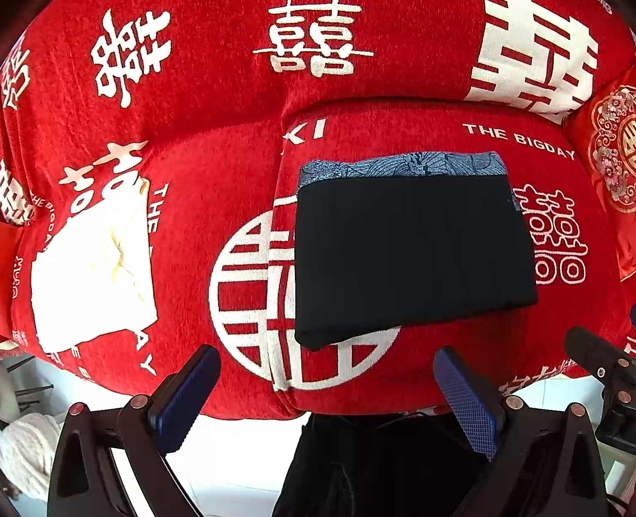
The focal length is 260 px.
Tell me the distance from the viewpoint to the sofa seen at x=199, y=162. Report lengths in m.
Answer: 0.421 m
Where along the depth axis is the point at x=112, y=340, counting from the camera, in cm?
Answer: 35.1 cm
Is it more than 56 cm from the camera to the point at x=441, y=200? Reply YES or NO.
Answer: NO
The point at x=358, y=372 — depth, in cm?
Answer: 28.7 cm
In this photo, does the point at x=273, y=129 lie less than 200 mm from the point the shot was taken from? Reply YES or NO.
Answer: NO
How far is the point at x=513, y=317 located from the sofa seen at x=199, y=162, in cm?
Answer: 56.6 cm
